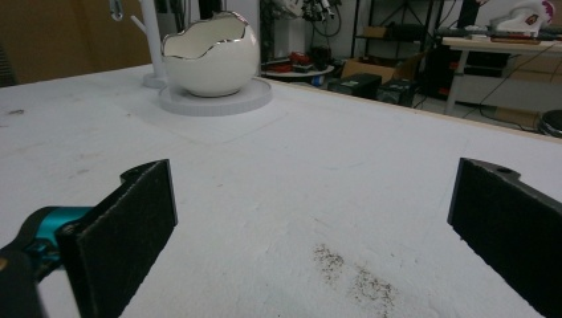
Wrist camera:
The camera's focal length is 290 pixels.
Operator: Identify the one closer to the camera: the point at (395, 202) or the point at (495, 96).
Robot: The point at (395, 202)
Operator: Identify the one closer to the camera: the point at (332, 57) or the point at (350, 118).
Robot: The point at (350, 118)
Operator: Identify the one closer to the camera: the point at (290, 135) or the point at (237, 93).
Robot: The point at (290, 135)
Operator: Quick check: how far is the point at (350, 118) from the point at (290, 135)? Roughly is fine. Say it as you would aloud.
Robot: Nine centimetres
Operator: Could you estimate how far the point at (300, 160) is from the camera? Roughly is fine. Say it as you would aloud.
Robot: Twenty-seven centimetres
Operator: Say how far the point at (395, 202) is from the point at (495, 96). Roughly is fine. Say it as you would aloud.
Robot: One hundred sixty-nine centimetres
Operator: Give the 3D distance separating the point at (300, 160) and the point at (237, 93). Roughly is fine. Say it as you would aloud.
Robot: Twenty centimetres
